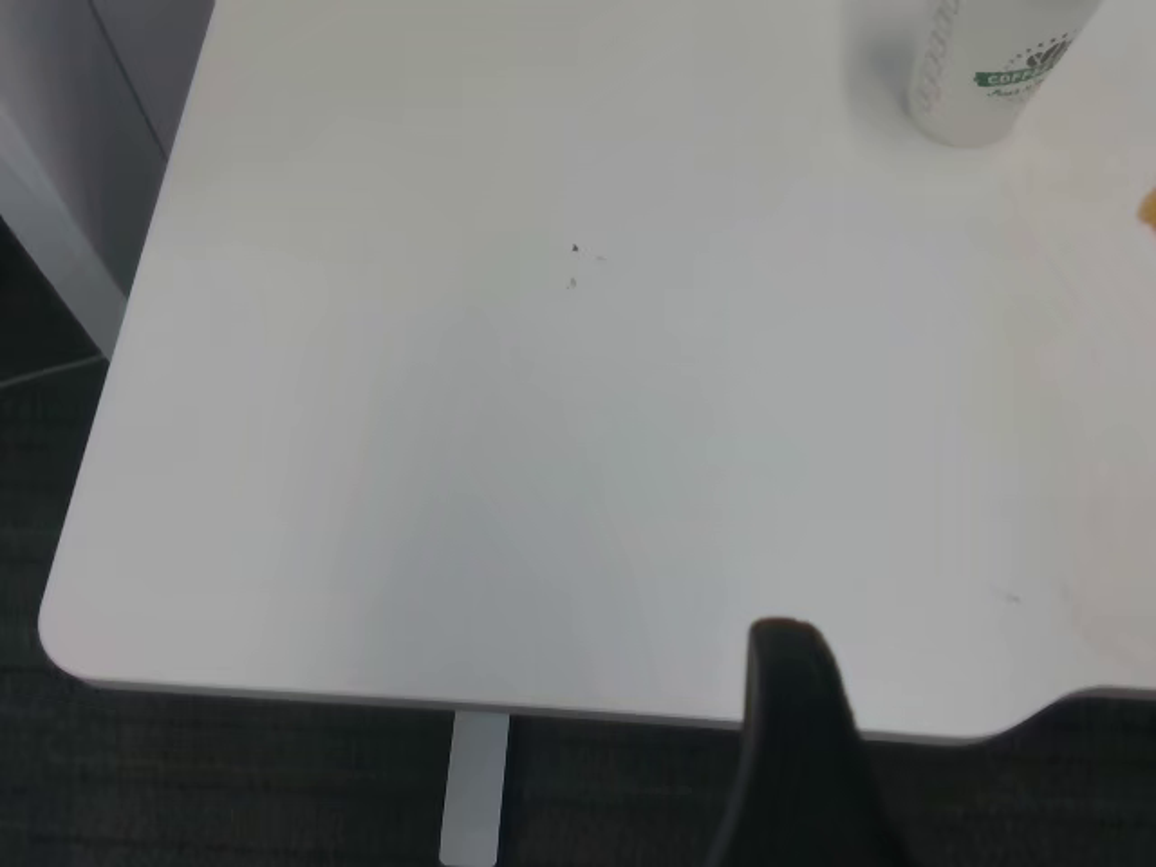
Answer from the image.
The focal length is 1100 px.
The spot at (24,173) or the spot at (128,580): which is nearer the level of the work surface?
spot at (128,580)
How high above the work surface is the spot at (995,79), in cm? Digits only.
5.2
